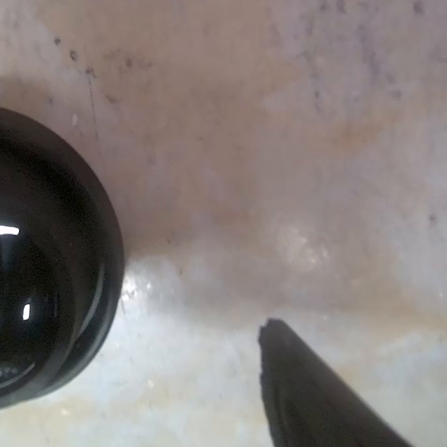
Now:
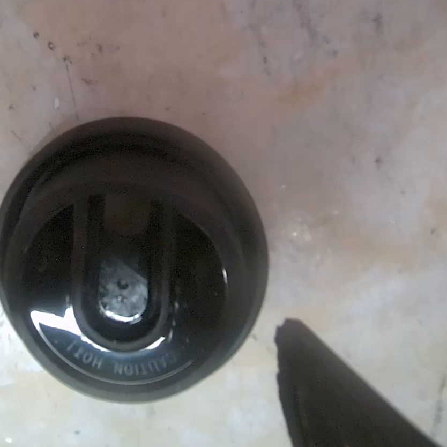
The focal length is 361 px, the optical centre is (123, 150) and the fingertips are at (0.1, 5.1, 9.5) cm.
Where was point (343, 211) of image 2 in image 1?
[386, 269]
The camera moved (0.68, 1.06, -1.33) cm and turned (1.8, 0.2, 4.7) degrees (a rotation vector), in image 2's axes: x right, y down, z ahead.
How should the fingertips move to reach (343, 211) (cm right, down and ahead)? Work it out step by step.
In image 1: (386, 269)
Lens distortion: small
With the camera's turn undone = (386, 269) rotated by (-1.8, -0.2, -4.7) degrees = (396, 259)
Shift in x = 396 - 343 = 53 px
Pixels from centre = 396 - 123 = 273 px
Depth = (focal length * move right - pixels from centre * move ahead) / shift = (361 * 0.68 - 273 * (-1.33)) / 53 = (245.48 - (-363.09)) / 53 = 608.57 / 53 = 11.5 cm
Right of the camera = (x - centre x) * depth / focal length = (343 - 123) * 11.5 / 361 = 7.0 cm
Down from the camera = (y - centre y) * depth / focal length = (211 - 150) * 11.5 / 361 = 1.9 cm
From the fingertips = (right, down, depth) - fingertips = (7.0, 1.9, 11.5) - (0.1, 5.1, 9.5) = (6.9, -3.2, 2.0) cm
Between the fingers? no
